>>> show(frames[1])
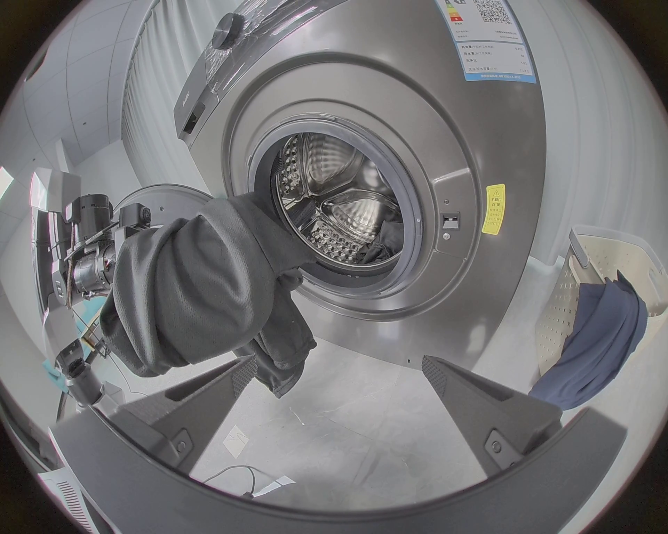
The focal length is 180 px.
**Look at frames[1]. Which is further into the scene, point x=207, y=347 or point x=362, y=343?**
Point x=362, y=343.

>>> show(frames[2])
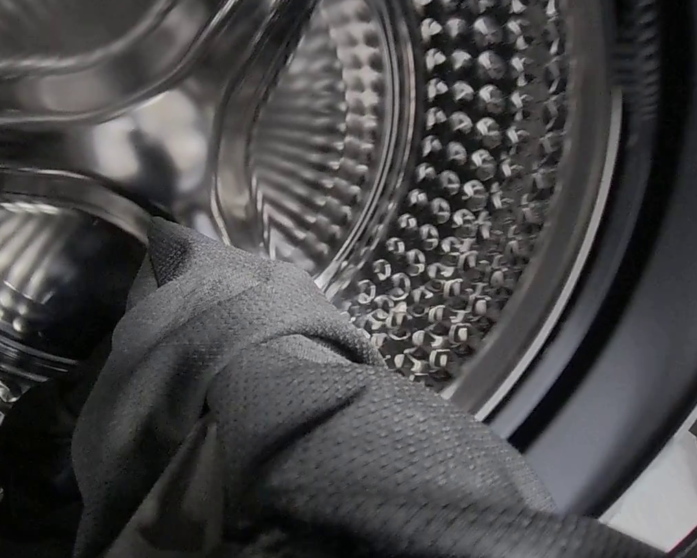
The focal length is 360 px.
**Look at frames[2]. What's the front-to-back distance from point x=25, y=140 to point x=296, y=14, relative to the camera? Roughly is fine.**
About 0.07m.

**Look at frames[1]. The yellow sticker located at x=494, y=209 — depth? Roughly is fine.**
About 0.14m.

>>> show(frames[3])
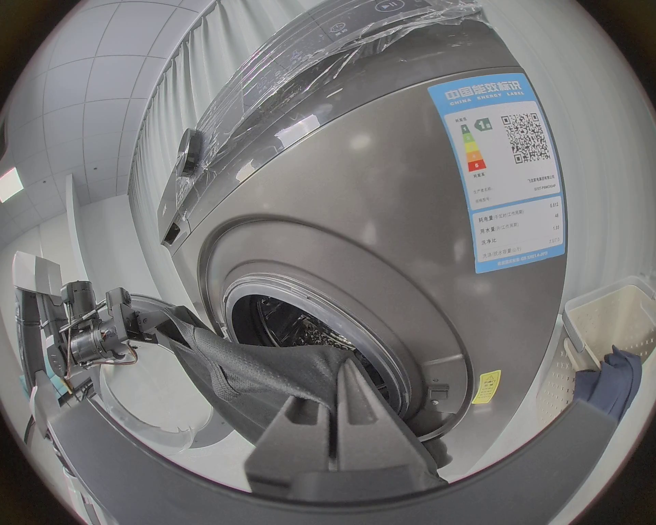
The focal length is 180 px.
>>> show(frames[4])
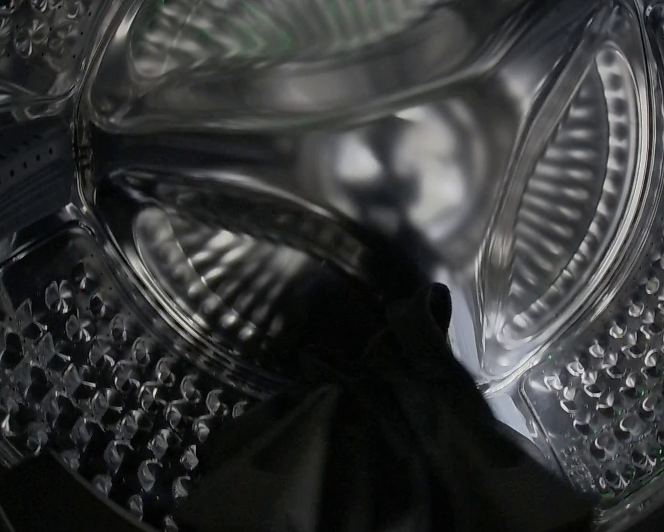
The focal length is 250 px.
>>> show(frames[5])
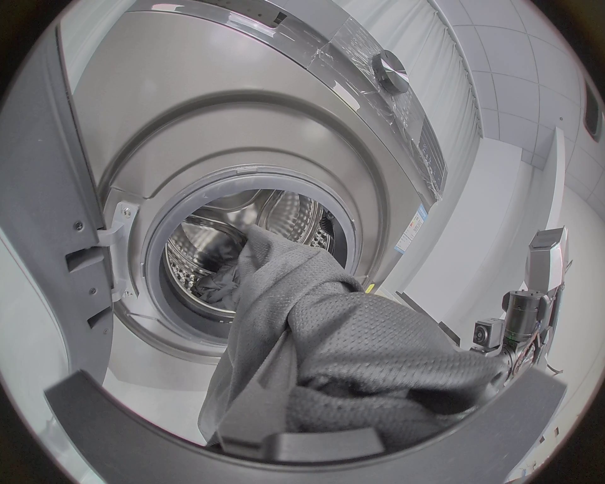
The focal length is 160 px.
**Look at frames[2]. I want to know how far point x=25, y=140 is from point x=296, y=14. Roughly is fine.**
About 0.21m.

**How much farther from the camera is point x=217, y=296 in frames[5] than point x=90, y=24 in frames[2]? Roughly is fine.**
0.24m.

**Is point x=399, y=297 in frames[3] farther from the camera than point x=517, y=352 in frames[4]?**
No.

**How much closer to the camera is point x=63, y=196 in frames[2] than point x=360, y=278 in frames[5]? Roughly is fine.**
0.14m.

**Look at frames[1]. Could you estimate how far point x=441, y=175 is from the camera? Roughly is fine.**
About 0.16m.

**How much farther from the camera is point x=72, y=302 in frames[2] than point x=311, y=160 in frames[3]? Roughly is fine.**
0.15m.

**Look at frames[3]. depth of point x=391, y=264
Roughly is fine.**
About 0.11m.

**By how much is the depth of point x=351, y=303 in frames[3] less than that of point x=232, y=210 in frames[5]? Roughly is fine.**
0.28m.

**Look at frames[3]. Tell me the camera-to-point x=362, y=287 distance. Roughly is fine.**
About 0.14m.

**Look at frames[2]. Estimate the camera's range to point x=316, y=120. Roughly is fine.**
About 0.28m.

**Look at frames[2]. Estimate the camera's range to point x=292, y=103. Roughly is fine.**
About 0.26m.

